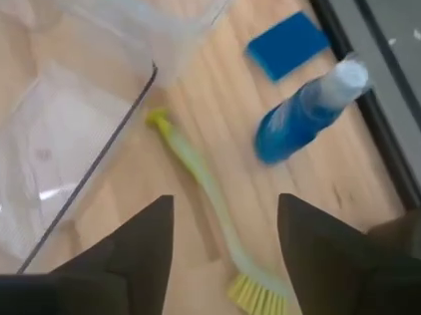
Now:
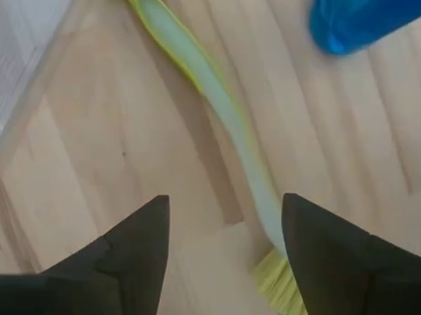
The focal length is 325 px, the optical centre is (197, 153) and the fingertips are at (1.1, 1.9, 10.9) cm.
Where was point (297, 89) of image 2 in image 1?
[249, 182]
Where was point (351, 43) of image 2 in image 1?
[275, 158]
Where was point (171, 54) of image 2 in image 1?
[182, 160]
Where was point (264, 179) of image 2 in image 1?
[232, 232]
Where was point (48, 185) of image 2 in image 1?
[104, 230]
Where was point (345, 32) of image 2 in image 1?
[271, 152]
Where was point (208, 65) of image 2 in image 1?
[202, 166]
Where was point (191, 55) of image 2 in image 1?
[193, 161]
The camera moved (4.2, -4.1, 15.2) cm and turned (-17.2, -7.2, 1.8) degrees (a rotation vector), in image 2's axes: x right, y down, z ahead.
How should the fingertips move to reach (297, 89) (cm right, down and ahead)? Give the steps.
Same point in image 1: (249, 182)
Lens distortion: small
Corrected for the turn = (249, 182) rotated by (17.2, 7.2, -1.8) degrees = (293, 80)
Shift in y = 80 − 89 = -9 px, too small to triangulate
Estimated depth ≈ 21.1 cm
Right of the camera = (x − centre x) × depth / focal length = (297 − 197) × 21.1 / 325 = 6.5 cm
Down from the camera = (y − centre y) × depth / focal length = (89 − 153) × 21.1 / 325 = -4.2 cm
Offset = (right, down, depth) − fingertips = (6.5, -4.2, 21.1) − (1.1, 1.9, 10.9) = (5.4, -6.1, 10.2) cm
Between the fingers? no
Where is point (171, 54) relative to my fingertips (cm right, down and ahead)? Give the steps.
Same point in image 1: (182, 160)
Lens distortion: small
Corrected for the turn = (182, 160) rotated by (17.2, 7.2, -1.8) degrees = (222, 60)
Shift in x = 222 − 171 = 51 px
Pixels from centre = 222 − 197 = 25 px
Depth = (focal length × move right − pixels from centre × move ahead) / shift = (325 × 4.2 − 25 × 15.2) / 51 = (1365 − 380) / 51 = 985 / 51 = 19.3 cm
Right of the camera = (x − centre x) × depth / focal length = (171 − 197) × 19.3 / 325 = -1.5 cm
Down from the camera = (y − centre y) × depth / focal length = (54 − 153) × 19.3 / 325 = -5.9 cm
Offset = (right, down, depth) − fingertips = (-1.5, -5.9, 19.3) − (1.1, 1.9, 10.9) = (-2.6, -7.8, 8.4) cm
Between the fingers? no
